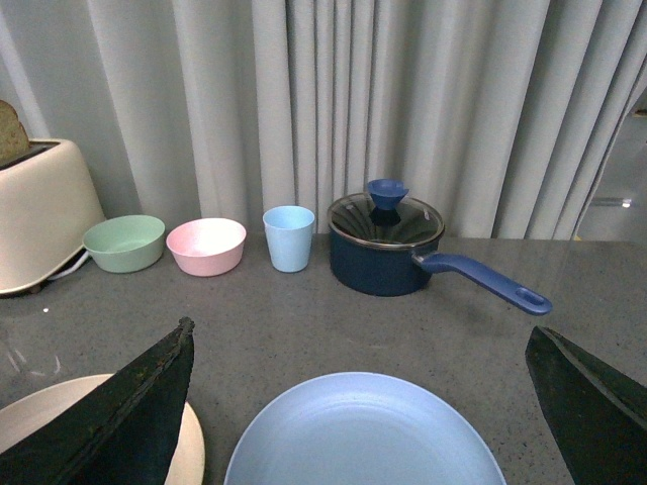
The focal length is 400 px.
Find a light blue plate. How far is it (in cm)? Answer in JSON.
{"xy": [364, 433], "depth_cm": 37.1}
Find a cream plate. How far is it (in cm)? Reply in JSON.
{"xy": [40, 409], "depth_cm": 36.8}
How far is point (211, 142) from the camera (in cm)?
61.6
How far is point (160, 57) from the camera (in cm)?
59.6
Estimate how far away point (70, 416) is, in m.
0.07
